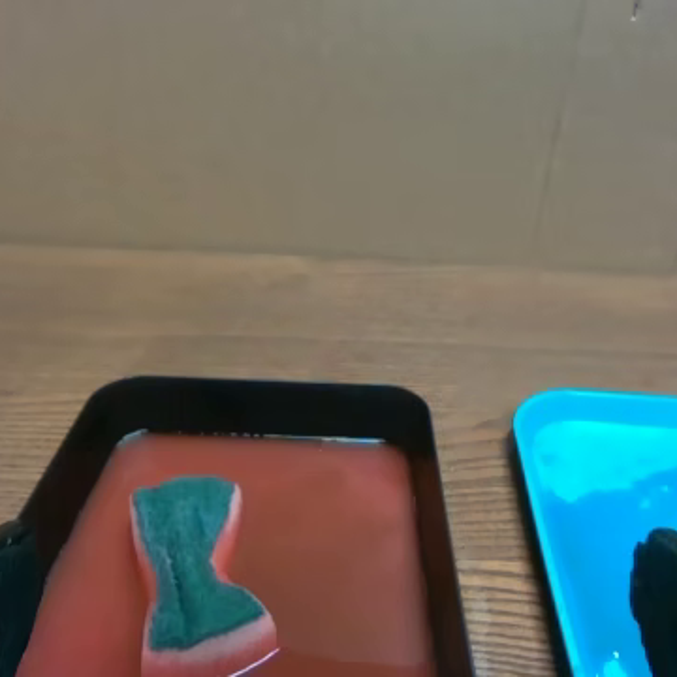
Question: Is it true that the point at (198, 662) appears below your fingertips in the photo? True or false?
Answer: true

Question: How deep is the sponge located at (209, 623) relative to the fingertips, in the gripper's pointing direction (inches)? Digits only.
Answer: 3.5

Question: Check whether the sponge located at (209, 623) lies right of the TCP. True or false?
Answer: false

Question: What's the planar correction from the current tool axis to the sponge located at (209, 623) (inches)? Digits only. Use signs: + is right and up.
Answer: -1.9, -5.0

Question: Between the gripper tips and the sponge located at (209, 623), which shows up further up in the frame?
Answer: the gripper tips

